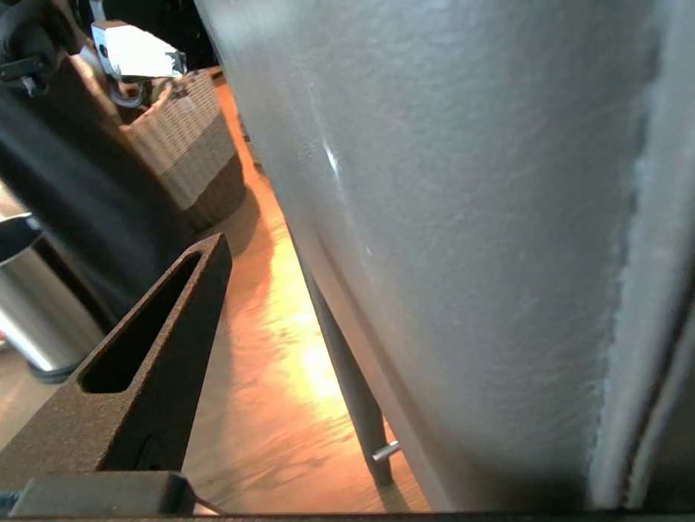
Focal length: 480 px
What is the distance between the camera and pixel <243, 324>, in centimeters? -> Roughly 107 centimeters from the viewpoint.
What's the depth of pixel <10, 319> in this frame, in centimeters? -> 96 centimeters.
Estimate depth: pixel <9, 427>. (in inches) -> Pixel <9, 427> sits about 39 inches away.
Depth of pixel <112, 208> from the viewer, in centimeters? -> Pixel <112, 208> sits about 90 centimeters away.
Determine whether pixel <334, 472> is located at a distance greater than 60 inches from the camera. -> no
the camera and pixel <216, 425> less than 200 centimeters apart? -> yes
